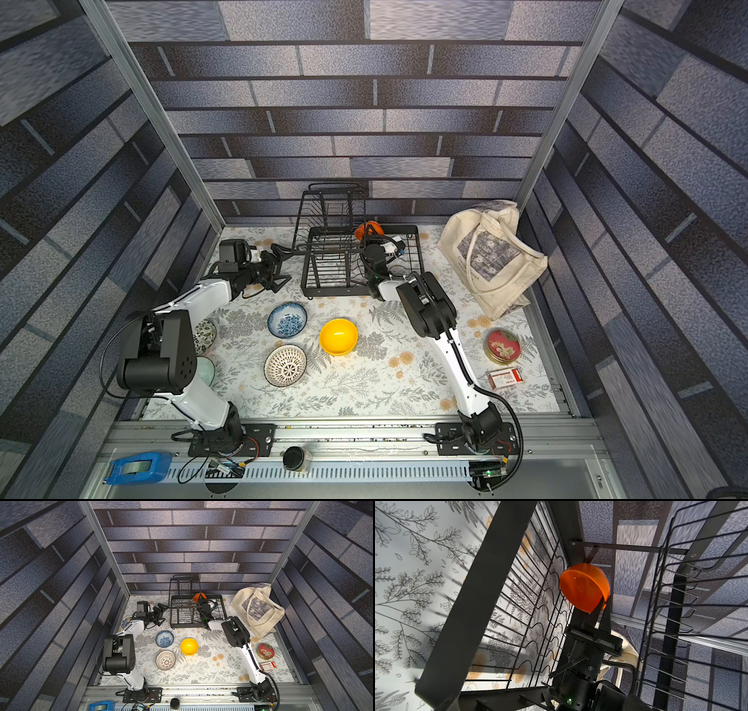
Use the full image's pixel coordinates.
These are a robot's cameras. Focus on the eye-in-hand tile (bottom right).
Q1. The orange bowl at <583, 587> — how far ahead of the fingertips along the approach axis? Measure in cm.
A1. 27.7 centimetres

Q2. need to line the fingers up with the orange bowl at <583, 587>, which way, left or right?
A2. Right

